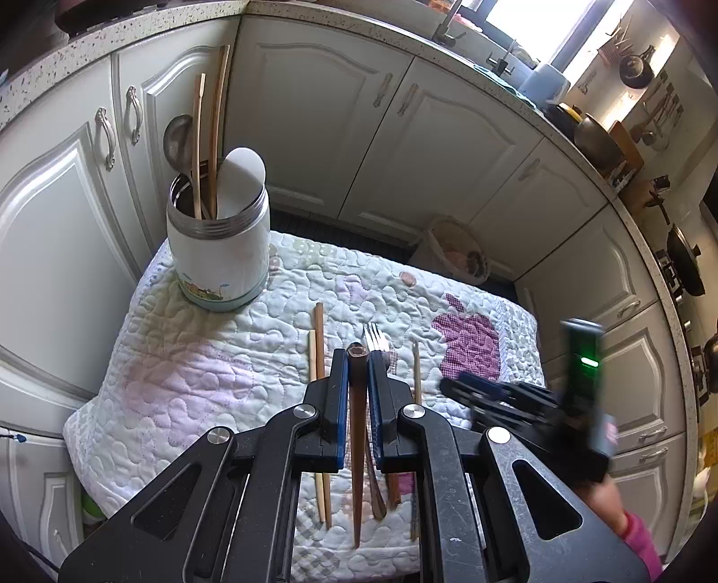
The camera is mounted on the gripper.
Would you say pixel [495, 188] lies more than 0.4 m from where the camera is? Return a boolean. True
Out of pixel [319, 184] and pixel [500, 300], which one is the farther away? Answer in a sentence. I think pixel [319, 184].
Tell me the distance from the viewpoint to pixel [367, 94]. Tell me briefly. Estimated at 0.597 m.
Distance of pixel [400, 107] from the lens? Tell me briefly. 0.622 m from the camera.
